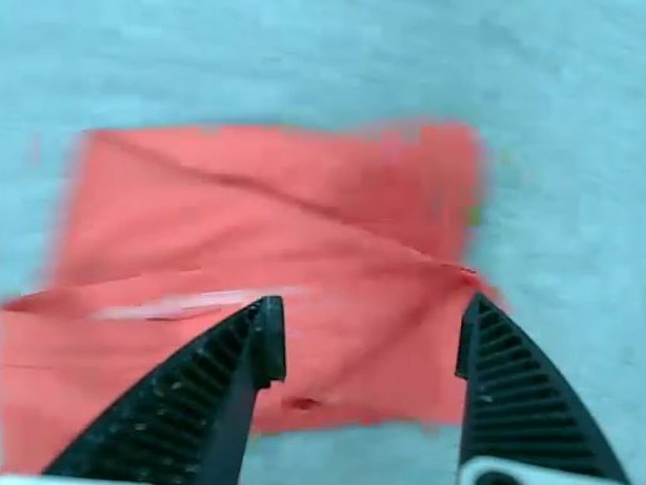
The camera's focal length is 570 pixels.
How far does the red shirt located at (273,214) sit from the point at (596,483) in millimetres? ~195 mm
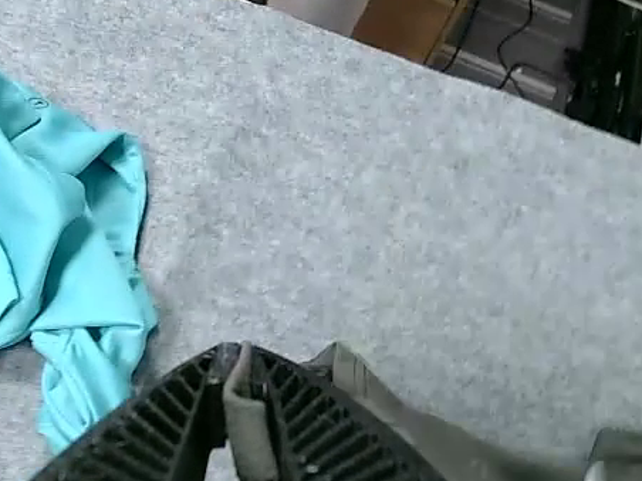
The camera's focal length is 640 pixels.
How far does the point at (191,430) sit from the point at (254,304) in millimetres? ~277 mm
